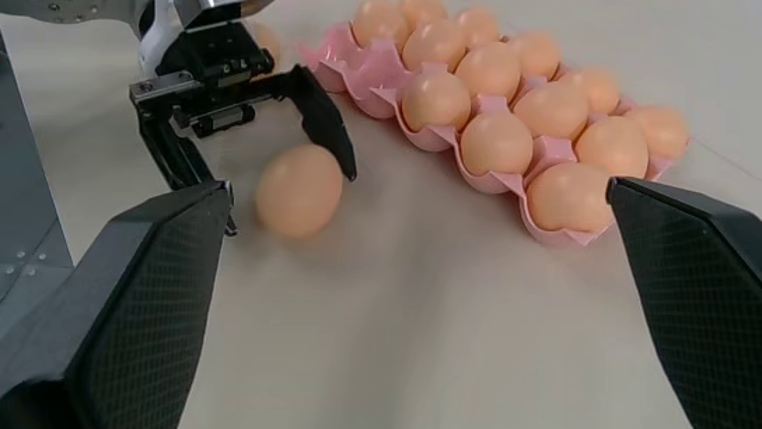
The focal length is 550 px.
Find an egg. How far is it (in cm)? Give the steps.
Location: (299, 185)
Opposite edges: (297, 146), (297, 237)
Size in the image = 237 - 146 = 91 px
Physical size ~ 4.5 cm
Distance from the camera = focal length * physical size / size in the image = 550 * 4.5 / 91 = 27.2 cm
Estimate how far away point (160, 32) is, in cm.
27.3
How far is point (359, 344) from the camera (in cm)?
23.7
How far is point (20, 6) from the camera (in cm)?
29.2
